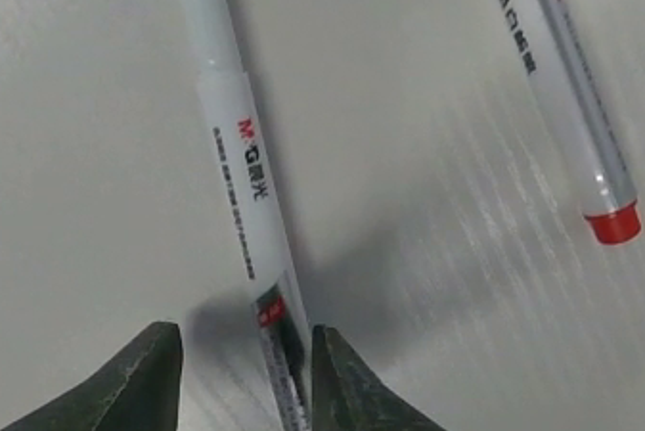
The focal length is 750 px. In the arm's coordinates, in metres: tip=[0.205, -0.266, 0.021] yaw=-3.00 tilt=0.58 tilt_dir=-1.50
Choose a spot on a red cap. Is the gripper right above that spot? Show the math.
Red cap: at (619, 226)
Going straight down, the gripper lands at: (281, 339)
Offset right in the image ≈ 0.066 m
Offset up in the image ≈ 0.022 m
Image right, in the arm's axes = (cos(yaw), sin(yaw)) = (cos(-3.00), sin(-3.00)) = (-0.990, -0.141)
Image up, in the arm's axes = (-sin(yaw), cos(yaw)) = (0.141, -0.990)
Move = offset right × image right + offset up × image up = 0.066 × (-0.990, -0.141) + 0.022 × (0.141, -0.990) = (-0.062, -0.031) m
Target = tip + move = (0.205, -0.266) + (-0.062, -0.031) = (0.143, -0.297) m
Distance to move = √((-0.062)² + (-0.031)²) = 0.069 m
Lined up (within 0.02 m)? 0.069 ≥ 0.02, so no
